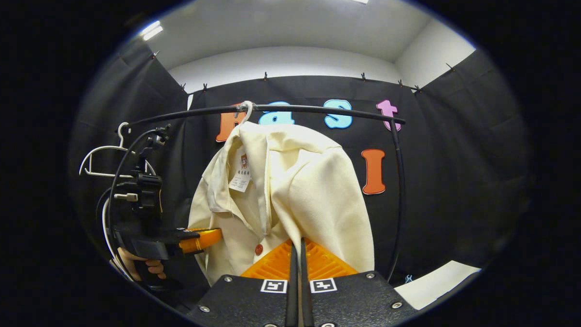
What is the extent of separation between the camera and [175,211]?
0.795 metres

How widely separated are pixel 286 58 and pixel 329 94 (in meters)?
0.794

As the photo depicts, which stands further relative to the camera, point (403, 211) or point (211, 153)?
point (211, 153)

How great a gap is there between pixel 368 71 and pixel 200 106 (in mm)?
1681

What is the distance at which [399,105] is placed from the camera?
961 mm

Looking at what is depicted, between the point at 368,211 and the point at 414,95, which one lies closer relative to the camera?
the point at 368,211

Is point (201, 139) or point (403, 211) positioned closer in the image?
point (403, 211)

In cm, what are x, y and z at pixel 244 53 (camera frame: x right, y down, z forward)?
(-58.9, -156.7, 138.9)

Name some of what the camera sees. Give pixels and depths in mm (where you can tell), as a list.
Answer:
- black rail (319, 108): 350 mm
- pale sheet (435, 283)

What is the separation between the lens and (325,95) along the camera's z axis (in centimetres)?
104.2

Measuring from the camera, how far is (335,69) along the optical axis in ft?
3.889

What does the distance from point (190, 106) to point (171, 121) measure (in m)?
0.260

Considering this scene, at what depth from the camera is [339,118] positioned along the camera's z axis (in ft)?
3.107

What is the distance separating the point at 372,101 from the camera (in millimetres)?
989

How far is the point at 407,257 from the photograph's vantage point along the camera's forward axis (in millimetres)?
665

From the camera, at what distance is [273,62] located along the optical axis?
1268 mm

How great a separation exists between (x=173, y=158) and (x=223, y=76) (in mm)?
1072

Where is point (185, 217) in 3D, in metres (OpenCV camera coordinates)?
(-0.756, 0.429, 0.849)
